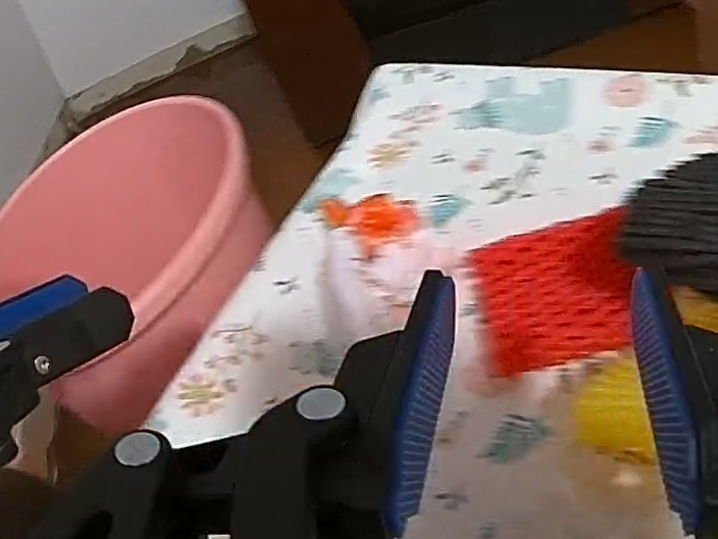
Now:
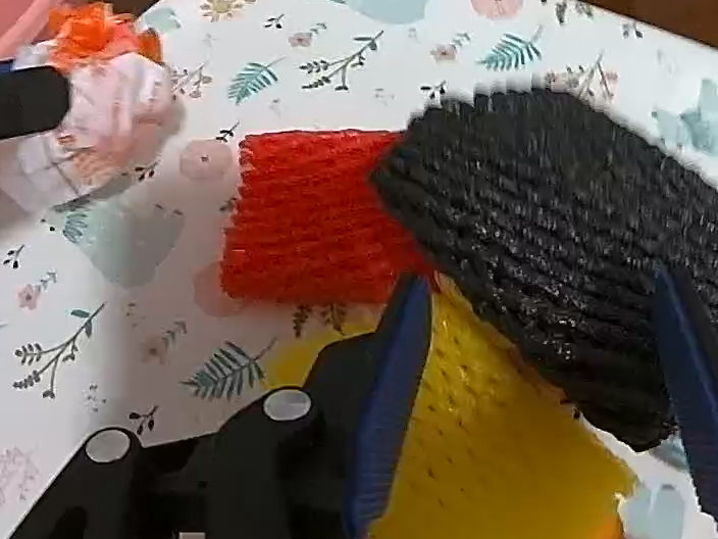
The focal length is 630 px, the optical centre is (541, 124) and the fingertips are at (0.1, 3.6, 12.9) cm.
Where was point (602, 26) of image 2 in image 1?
[717, 88]
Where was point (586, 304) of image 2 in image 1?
out of view
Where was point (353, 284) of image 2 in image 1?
[605, 335]
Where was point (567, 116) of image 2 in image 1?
out of view
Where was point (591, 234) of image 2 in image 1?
out of view
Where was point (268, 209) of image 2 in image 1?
[509, 304]
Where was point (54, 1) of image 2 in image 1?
[239, 184]
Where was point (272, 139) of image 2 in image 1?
[494, 248]
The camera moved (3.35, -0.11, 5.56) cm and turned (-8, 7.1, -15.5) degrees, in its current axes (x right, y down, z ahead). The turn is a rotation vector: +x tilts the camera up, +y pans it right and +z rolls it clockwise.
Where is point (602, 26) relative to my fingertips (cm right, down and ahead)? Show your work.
Same point in image 1: (717, 88)
Lens distortion: too large to triangulate
Depth by eye ≈ 27.5 cm
Right of the camera = (x − centre x) × depth ÷ focal length = (602 − 541) × 27.5 ÷ 630 = 2.7 cm
Down from the camera = (y − centre y) × depth ÷ focal length = (26 − 124) × 27.5 ÷ 630 = -4.3 cm
From the fingertips = (right, down, depth) − fingertips = (2.7, -4.3, 27.5) − (0.1, 3.6, 12.9) = (2.6, -7.9, 14.6) cm
If I closed now, would that point be between the fingertips? no
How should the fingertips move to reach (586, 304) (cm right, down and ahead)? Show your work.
Same point in image 1: out of view, so can't triangulate
Depth by eye ≈ 12.6 cm
Right of the camera = (x − centre x) × depth ÷ focal length = (586 − 541) × 12.6 ÷ 630 = 0.9 cm
Down from the camera = (y − centre y) × depth ÷ focal length = (304 − 124) × 12.6 ÷ 630 = 3.6 cm
From the fingertips = (right, down, depth) − fingertips = (0.9, 3.6, 12.6) − (0.1, 3.6, 12.9) = (0.8, 0.0, -0.3) cm
If I closed now, would that point be between the fingertips? yes
